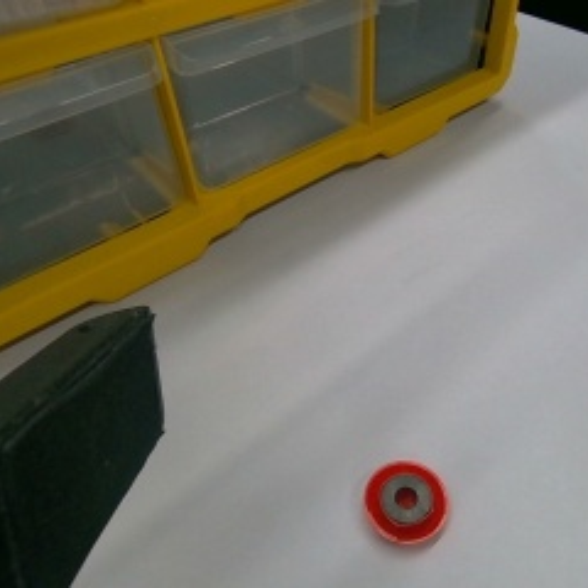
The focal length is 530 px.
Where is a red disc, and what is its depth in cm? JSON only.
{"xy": [405, 496], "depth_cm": 18.8}
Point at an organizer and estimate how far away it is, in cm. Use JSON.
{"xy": [64, 145], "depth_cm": 21.5}
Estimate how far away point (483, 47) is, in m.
0.376
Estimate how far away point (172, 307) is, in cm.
25.5
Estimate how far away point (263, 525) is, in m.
0.185
